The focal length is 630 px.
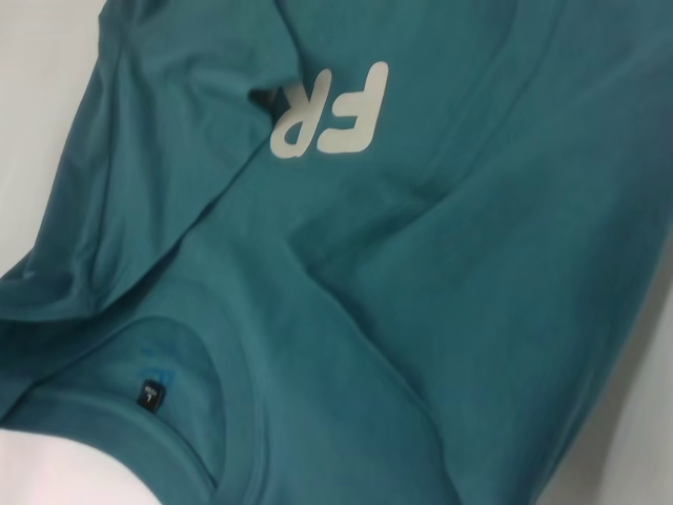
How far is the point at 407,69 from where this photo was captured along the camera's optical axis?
12.15 inches

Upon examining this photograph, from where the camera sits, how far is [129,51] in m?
0.443

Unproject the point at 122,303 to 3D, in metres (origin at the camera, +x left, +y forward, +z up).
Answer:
(0.132, 0.386, -0.029)

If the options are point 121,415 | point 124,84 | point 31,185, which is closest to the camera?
point 121,415

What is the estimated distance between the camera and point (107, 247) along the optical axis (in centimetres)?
40.7

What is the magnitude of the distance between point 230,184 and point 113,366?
129 millimetres

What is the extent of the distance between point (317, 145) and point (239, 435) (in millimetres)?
149

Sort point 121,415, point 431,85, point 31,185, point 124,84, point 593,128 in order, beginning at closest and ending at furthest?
point 593,128 < point 431,85 < point 121,415 < point 124,84 < point 31,185

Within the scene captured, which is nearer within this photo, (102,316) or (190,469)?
(190,469)

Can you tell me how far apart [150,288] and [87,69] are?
0.743 feet

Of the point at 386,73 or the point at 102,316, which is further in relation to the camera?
the point at 102,316

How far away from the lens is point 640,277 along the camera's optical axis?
0.754 ft

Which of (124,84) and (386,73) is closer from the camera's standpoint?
(386,73)

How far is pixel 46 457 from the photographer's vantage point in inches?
15.56

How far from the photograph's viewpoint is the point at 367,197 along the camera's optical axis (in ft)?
0.978

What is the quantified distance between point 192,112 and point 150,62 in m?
0.068

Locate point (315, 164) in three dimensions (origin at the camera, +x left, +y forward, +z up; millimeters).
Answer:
(14, 327, 47)

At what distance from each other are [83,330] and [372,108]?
0.744 ft

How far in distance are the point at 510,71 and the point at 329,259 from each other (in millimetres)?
115

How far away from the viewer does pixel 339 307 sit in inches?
11.32

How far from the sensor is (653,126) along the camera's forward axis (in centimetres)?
23.4

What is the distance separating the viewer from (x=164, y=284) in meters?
0.370

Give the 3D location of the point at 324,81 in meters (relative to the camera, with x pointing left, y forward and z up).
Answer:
(0.010, 0.341, 0.093)
